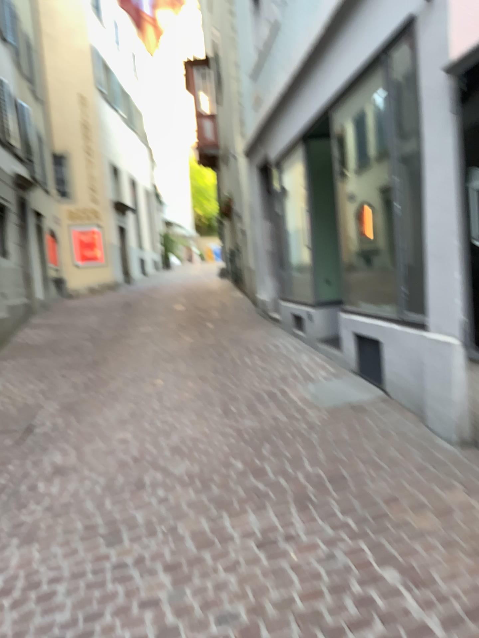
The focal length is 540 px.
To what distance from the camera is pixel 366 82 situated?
401cm

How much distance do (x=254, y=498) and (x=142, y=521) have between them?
590 millimetres

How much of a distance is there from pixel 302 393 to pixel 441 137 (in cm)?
233

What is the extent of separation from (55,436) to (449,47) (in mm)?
3798

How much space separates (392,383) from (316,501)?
5.16 ft

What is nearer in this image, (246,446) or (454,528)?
(454,528)

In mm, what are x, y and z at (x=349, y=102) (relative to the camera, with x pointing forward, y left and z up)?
(4434, -914, 1732)

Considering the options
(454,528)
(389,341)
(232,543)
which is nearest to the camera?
(454,528)

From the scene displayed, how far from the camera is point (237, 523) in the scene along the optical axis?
2.59 metres

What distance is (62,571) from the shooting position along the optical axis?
2473 millimetres

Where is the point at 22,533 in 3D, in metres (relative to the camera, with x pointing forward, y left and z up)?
(2.88, 1.16, -1.19)

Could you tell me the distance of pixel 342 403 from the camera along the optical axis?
408 cm

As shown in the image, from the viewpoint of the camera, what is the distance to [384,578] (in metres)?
2.03

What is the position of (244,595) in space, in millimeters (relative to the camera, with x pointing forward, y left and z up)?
(2064, -23, -1090)

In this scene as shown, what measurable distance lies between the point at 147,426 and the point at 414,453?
2079mm

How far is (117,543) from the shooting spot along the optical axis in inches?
103

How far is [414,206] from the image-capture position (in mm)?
3381

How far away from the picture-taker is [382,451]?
10.2ft

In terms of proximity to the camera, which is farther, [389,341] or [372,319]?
[372,319]

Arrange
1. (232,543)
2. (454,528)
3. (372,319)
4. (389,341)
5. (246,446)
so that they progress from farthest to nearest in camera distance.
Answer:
(372,319), (389,341), (246,446), (232,543), (454,528)

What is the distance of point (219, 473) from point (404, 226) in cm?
200

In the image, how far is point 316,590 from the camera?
2.02 m

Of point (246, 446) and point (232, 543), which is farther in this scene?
point (246, 446)
